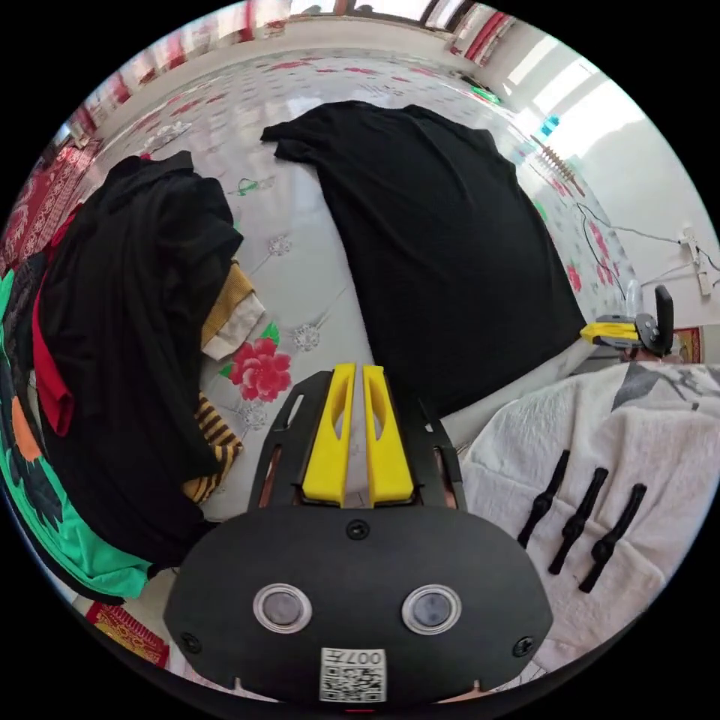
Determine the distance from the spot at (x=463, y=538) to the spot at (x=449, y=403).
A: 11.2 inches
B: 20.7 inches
A: 11.2 inches
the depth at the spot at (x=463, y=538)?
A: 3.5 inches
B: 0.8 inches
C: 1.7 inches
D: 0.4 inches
C: 1.7 inches
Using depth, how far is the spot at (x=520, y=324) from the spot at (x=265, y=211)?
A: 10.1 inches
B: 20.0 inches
B: 20.0 inches
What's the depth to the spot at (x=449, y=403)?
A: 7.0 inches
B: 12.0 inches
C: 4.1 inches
B: 12.0 inches
